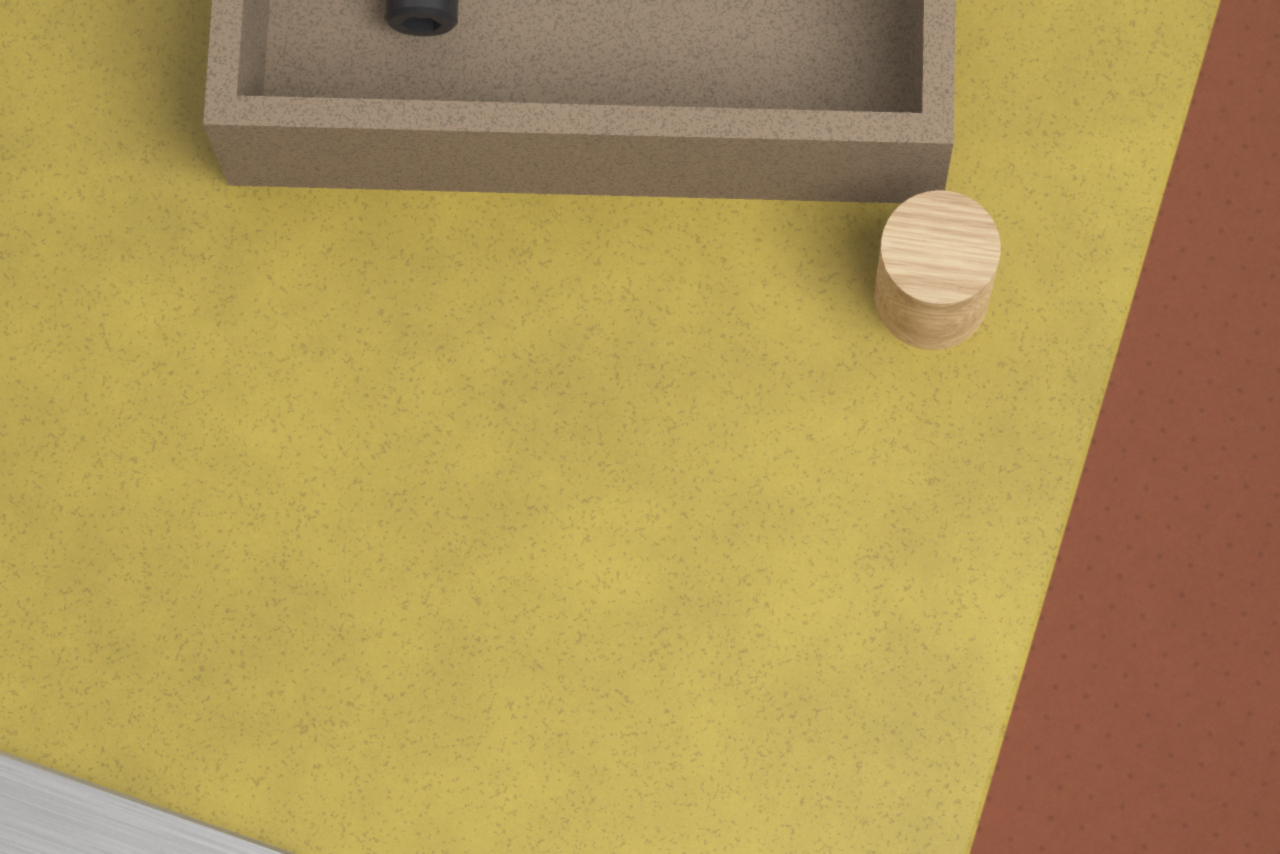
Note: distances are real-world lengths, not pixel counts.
### How far do you reckon point [1181, 589] is from point [642, 196]? No need to be exact.
1.0 m

### What is the depth value of point [846, 774]? No need to be exact.
1.4 m

### Estimate how far from the lens point [547, 161] is. No need to be exact.
1.4 m

